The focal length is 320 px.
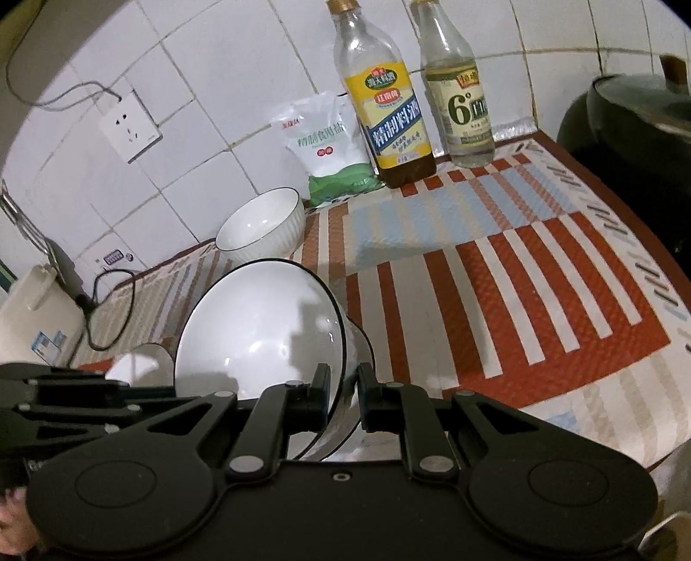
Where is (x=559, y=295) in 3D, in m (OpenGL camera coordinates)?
(0.179, 0.003, -0.219)

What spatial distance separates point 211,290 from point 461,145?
0.345 m

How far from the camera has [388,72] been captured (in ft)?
0.968

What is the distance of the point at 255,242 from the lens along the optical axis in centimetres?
33.6

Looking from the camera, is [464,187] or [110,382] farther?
[464,187]

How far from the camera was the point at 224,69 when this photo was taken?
327 millimetres

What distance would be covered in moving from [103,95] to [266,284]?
0.460 metres

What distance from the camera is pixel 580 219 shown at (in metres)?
0.252

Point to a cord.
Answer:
(131, 307)

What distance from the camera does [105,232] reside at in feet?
1.659

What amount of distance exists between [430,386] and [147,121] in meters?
0.497

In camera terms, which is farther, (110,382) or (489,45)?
(489,45)

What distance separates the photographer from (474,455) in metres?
0.066

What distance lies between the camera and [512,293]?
0.240 metres

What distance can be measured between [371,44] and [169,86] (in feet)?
0.925

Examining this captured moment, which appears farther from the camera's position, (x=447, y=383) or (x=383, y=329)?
(x=383, y=329)

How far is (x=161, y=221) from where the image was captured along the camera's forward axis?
1.647 feet

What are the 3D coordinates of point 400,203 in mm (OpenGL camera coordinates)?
(74, 117, -377)
